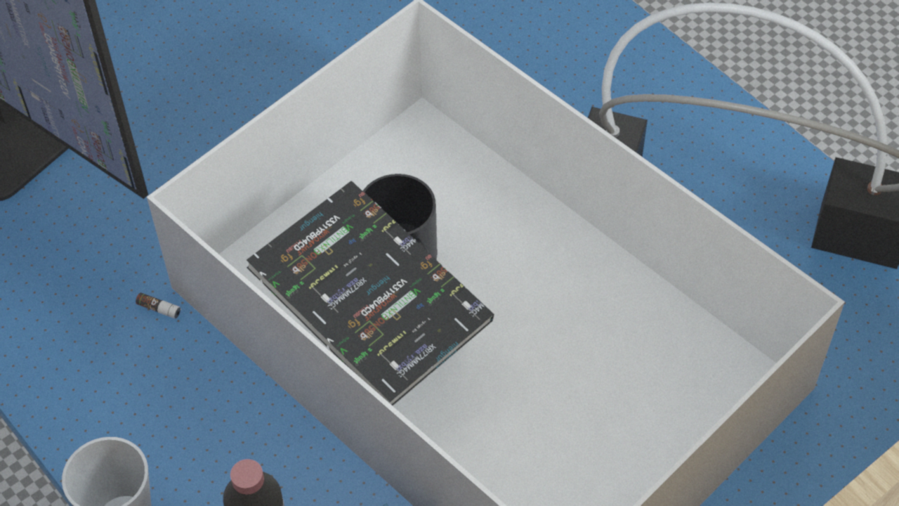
Given 70 centimeters, is the book at (370,292) nearer the camera than that? Yes or no?

No.

what depth is the surface at (647,201) at
No need to be exact.

Roughly 172 centimeters.

Is the surface at (847,72) further back in the scene than the surface at (748,298)? Yes or no?

Yes.

